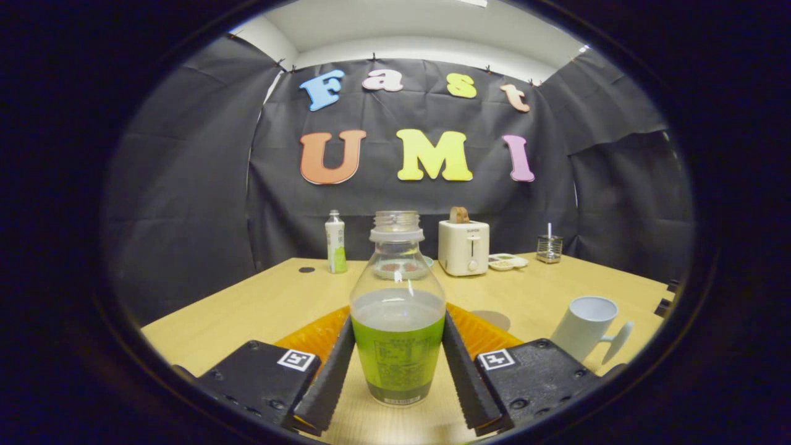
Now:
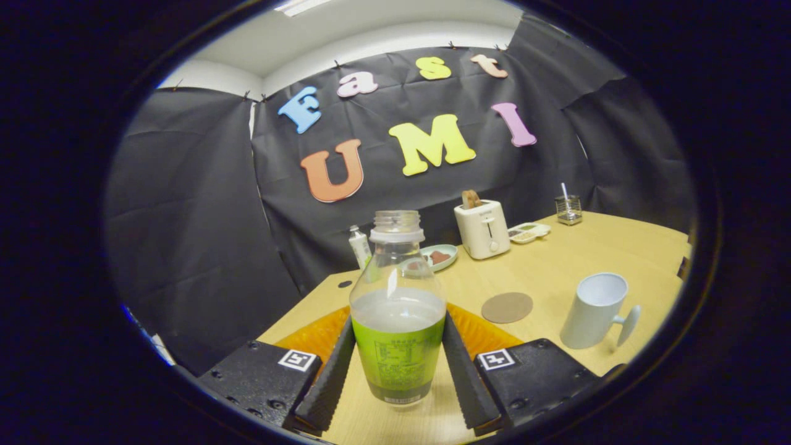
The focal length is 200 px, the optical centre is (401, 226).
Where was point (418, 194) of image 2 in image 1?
[404, 200]
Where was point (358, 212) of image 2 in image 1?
[341, 202]
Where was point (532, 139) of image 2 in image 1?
[531, 177]
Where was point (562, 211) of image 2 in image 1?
[542, 250]
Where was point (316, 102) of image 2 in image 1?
[339, 86]
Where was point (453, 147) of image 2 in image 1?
[453, 164]
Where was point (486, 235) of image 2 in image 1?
[468, 253]
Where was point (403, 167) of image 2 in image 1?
[399, 170]
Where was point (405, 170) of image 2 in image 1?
[400, 174]
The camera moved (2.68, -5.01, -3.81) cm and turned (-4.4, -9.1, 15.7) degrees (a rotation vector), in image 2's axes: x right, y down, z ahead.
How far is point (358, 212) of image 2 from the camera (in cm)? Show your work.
Same point in image 1: (341, 202)
Lens distortion: small
Without the rotation = (341, 202) rotated by (4.4, 9.1, -15.7) degrees = (367, 200)
Disparity in y = 200 - 212 = -12 px
Pixels from centre = 200 - 226 = -26 px
Depth = (focal length * move down - pixels from centre * move ahead) / disparity = (200 * (-5.01) - (-26) * (-3.81)) / (-12) = (-1002 - 99.06) / (-12) = -1101.06 / (-12) = 91.8 cm
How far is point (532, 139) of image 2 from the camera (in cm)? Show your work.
Same point in image 1: (531, 177)
Lens distortion: too large to triangulate
Depth by eye: about 77.6 cm
